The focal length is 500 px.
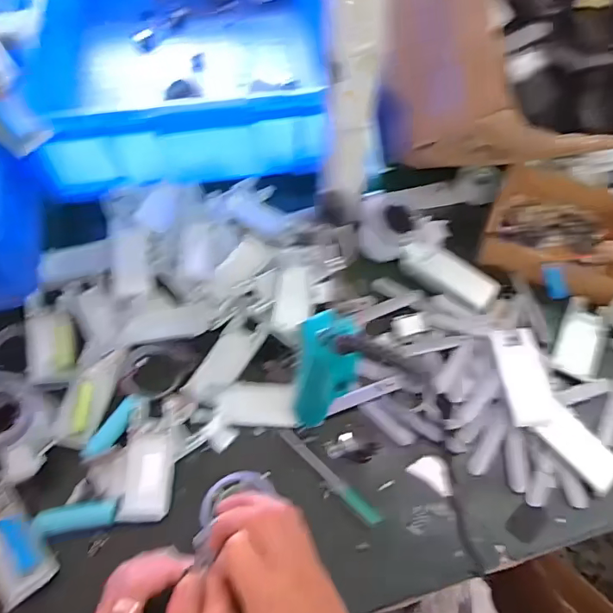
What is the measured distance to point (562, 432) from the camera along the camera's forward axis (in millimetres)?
459

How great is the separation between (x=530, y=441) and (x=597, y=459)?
5.9cm

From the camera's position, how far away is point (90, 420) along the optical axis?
0.476 meters

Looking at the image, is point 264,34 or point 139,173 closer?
point 139,173

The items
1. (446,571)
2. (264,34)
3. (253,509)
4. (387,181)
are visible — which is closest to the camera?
(253,509)

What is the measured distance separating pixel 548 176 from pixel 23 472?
64.8cm

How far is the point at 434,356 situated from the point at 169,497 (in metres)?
0.287

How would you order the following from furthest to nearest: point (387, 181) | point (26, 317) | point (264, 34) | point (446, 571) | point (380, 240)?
1. point (264, 34)
2. point (387, 181)
3. point (380, 240)
4. point (26, 317)
5. point (446, 571)

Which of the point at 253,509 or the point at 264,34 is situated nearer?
the point at 253,509

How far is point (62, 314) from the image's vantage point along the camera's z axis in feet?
1.749

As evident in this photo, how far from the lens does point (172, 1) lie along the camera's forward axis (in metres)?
0.878

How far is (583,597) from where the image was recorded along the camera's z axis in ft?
2.597

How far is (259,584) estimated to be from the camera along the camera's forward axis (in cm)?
33.9

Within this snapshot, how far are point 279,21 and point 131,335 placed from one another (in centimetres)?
65.7

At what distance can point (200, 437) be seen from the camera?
472 millimetres

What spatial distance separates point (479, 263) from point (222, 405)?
13.33 inches

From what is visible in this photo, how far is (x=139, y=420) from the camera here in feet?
1.521

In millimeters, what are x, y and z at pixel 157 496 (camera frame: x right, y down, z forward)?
(-133, 170, 445)

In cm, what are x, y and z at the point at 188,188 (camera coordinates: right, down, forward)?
(-14.8, -14.8, 64.2)

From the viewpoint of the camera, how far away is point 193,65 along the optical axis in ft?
2.596

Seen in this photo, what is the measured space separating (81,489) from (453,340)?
1.243 ft

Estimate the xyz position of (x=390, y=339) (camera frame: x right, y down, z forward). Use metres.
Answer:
(0.090, 0.035, 0.527)

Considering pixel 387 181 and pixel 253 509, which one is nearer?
pixel 253 509
